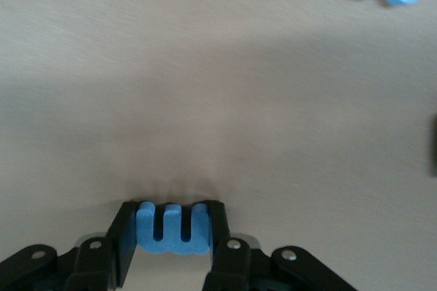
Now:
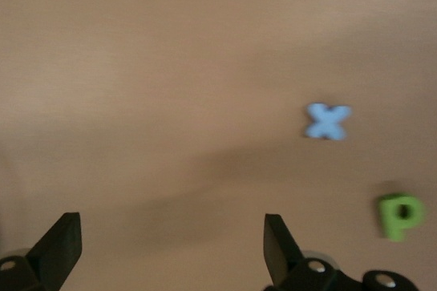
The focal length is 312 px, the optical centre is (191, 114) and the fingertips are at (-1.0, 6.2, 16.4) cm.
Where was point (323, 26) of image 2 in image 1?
out of view
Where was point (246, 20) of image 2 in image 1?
out of view
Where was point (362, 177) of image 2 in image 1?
[428, 75]
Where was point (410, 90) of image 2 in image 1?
out of view
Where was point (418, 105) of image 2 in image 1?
out of view
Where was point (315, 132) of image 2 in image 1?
out of view
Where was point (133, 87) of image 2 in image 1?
out of view
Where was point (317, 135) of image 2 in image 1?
out of view
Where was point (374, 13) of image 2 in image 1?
out of view
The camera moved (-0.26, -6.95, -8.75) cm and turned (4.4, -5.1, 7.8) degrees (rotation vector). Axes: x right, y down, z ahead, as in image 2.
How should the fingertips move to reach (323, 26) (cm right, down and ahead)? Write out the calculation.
Same point in image 1: out of view, so can't triangulate
Depth by eye ≈ 21.0 cm
Right of the camera = (x − centre x) × depth / focal length = (323 − 191) × 21.0 / 312 = 8.9 cm
Down from the camera = (y − centre y) × depth / focal length = (26 − 114) × 21.0 / 312 = -5.9 cm
From the fingertips = (right, down, depth) − fingertips = (8.9, -5.9, 21.0) − (-1.0, 6.2, 16.4) = (9.9, -12.1, 4.6) cm
Would the fingertips close on that exact spot? no
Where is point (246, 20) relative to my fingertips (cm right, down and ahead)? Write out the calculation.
Same point in image 1: out of view, so can't triangulate
Depth by eye ≈ 21.5 cm
Right of the camera = (x − centre x) × depth / focal length = (246 − 191) × 21.5 / 312 = 3.8 cm
Down from the camera = (y − centre y) × depth / focal length = (20 − 114) × 21.5 / 312 = -6.5 cm
From the fingertips = (right, down, depth) − fingertips = (3.8, -6.5, 21.5) − (-1.0, 6.2, 16.4) = (4.8, -12.7, 5.1) cm
Would the fingertips close on that exact spot? no
